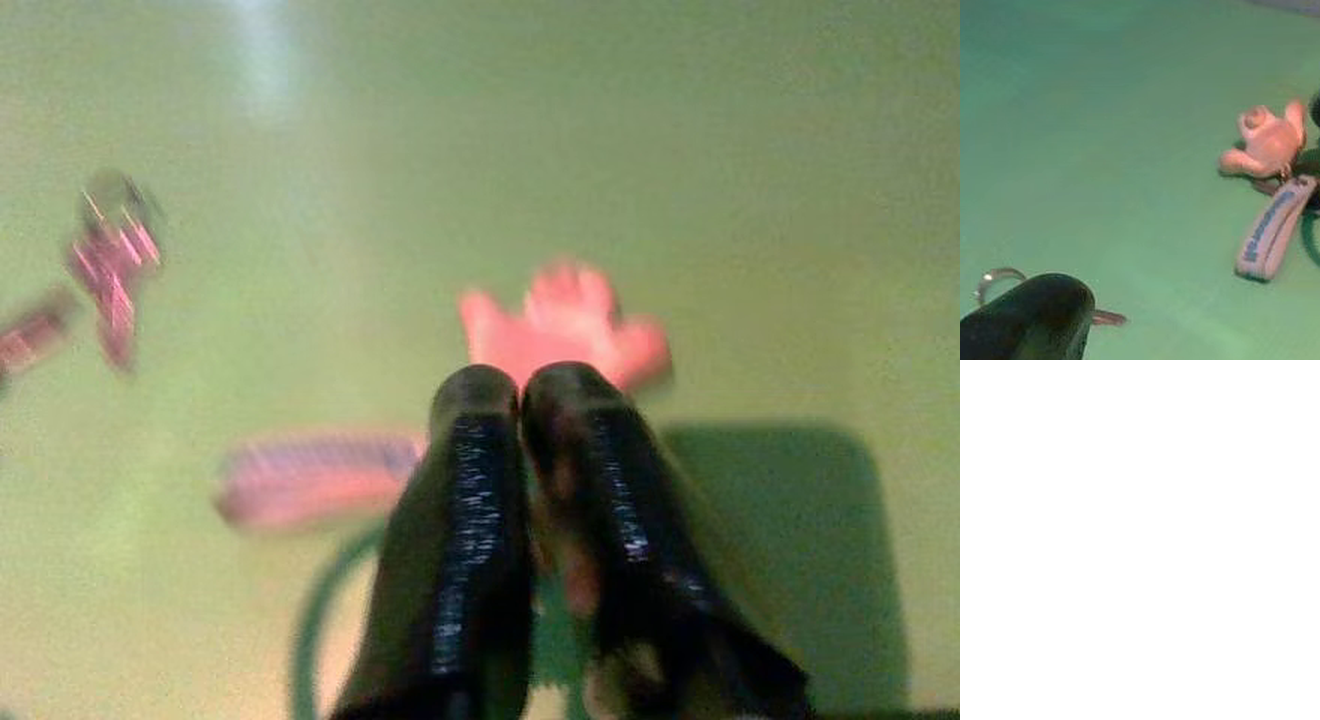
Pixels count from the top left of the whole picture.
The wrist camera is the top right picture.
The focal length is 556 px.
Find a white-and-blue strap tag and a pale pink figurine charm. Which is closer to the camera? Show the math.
White-and-blue strap tag: pixel (1271, 227), depth ≈ 24.3 cm
Pale pink figurine charm: pixel (1269, 142), depth ≈ 27.2 cm
Depths: 24.3 < 27.2
Closer to the camera: white-and-blue strap tag
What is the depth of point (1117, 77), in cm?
34.9
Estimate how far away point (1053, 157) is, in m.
0.299
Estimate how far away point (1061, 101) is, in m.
0.335
